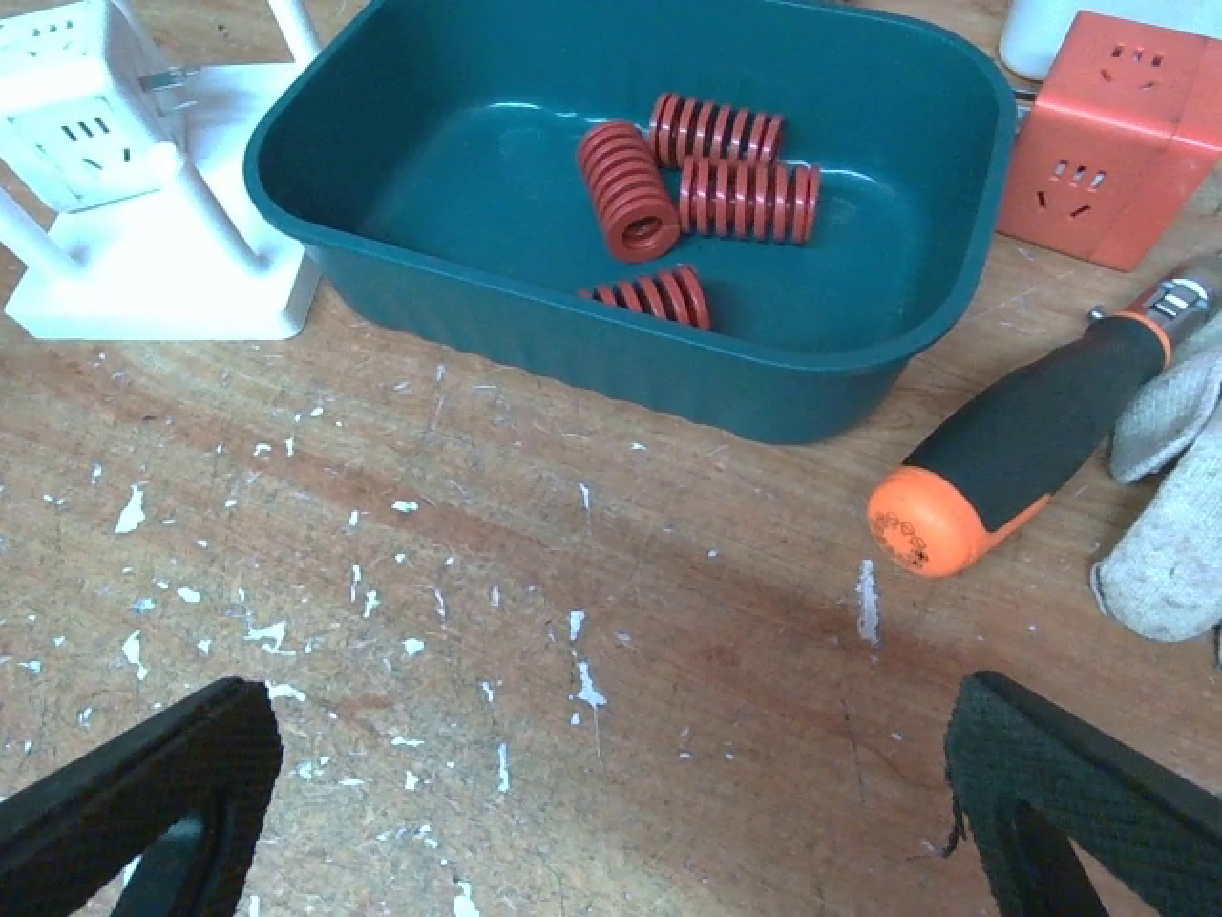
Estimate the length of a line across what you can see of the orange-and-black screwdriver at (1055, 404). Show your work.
Physical span ≈ 3.2 cm
Edge pixels: (1024, 366), (1092, 451)
Span in the image = √((1092 − 1024)² + (451 − 366)²) = 109 px
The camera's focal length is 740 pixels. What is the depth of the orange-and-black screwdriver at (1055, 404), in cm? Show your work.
Distance from the camera = focal length × physical span / span in the image = 740 × 3.2 / 109 = 21.7 cm
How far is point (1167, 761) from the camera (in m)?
0.201
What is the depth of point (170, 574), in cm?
25.1
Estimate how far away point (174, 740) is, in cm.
7.5
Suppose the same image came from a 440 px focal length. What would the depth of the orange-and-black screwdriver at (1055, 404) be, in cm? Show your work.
Distance from the camera = focal length × physical span / span in the image = 440 × 3.2 / 109 = 12.9 cm
